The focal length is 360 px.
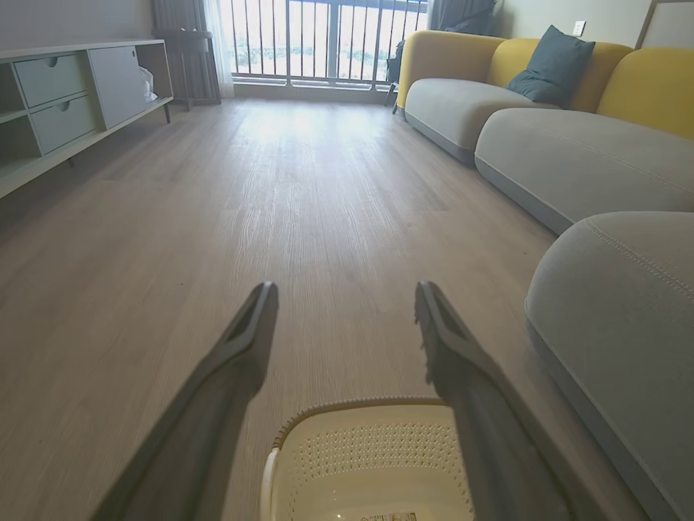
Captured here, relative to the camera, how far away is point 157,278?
0.914 m

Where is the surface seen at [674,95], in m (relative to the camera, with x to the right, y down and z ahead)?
(1.191, -0.599, 1.188)

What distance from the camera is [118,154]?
166.6cm

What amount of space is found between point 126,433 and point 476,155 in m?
1.605

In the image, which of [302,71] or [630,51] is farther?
[302,71]

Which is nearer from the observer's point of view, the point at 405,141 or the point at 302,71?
the point at 405,141

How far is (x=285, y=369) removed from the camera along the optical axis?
701 millimetres

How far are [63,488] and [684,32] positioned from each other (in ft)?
7.881

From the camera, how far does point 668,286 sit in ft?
1.471

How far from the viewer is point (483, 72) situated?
233.4cm

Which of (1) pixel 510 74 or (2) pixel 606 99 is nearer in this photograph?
(2) pixel 606 99

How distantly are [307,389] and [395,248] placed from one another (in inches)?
22.25

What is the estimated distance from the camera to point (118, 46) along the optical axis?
4.749ft

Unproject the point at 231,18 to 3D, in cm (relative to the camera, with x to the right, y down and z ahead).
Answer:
(-95.9, -200.8, 285.2)

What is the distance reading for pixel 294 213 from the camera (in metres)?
1.259

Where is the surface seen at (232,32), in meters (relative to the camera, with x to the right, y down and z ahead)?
(-0.967, -1.918, 2.907)

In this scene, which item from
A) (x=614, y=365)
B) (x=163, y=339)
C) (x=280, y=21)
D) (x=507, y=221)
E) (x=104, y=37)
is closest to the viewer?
(x=614, y=365)

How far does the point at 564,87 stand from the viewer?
5.162 feet

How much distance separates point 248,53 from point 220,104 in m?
0.656

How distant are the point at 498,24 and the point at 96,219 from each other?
3.063 metres

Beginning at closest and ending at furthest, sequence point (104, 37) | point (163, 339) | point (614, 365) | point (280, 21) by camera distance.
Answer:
point (614, 365), point (163, 339), point (104, 37), point (280, 21)

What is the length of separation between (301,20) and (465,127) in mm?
2143

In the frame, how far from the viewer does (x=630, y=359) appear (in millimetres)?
480
